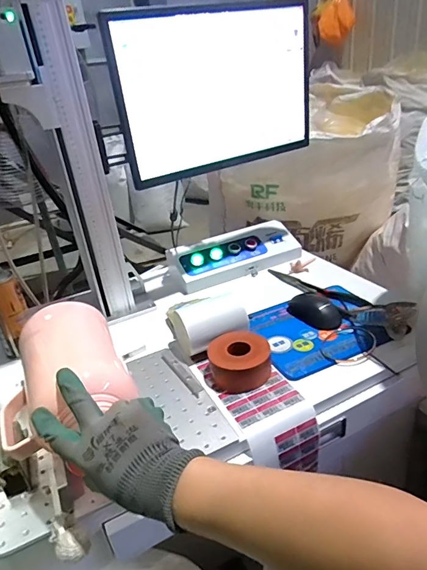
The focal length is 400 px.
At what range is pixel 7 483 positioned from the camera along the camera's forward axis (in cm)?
46.9

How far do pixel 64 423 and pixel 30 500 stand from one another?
0.128m

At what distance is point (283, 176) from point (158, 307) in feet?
2.034

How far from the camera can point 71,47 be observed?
0.632 meters

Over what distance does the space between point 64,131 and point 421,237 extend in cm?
60.7

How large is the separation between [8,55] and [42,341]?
428 millimetres

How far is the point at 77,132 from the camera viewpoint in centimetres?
67.4

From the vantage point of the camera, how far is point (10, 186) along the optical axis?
1.737m

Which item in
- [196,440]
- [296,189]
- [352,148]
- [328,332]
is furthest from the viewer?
[296,189]

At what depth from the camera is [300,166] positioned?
117.8 cm

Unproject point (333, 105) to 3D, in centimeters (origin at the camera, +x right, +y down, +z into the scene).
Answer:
(45.8, -68.6, 152.9)

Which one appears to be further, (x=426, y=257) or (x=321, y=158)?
(x=321, y=158)

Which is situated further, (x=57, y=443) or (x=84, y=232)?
(x=84, y=232)

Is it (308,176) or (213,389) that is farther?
(308,176)

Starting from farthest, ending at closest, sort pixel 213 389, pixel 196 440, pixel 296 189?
pixel 296 189 → pixel 213 389 → pixel 196 440

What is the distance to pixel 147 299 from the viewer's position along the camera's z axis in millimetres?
888

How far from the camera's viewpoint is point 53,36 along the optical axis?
0.615 metres

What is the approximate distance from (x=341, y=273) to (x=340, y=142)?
0.407 m

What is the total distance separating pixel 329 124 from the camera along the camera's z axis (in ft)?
4.343

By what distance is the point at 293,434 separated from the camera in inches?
21.63

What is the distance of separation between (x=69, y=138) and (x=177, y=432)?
0.503 m

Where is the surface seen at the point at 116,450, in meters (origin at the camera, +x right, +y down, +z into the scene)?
(-0.090, 0.154, 0.373)

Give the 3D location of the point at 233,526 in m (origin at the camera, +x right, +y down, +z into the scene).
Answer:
(0.016, 0.190, 0.314)
